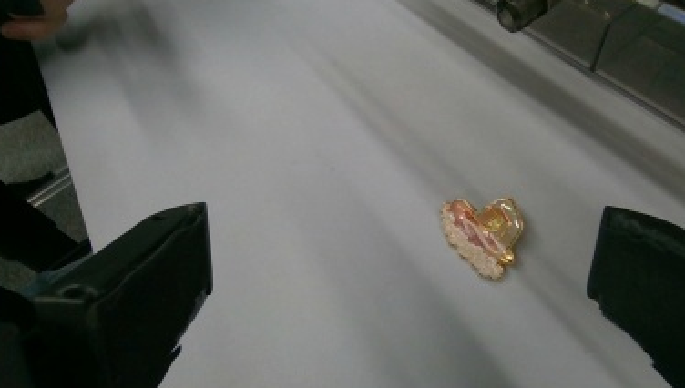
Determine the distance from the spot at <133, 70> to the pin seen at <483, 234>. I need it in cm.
26.7cm
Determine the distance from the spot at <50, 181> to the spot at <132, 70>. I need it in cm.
132.8cm
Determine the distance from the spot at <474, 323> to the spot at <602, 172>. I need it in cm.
8.6cm
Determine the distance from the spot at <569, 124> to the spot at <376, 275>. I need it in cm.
11.4cm
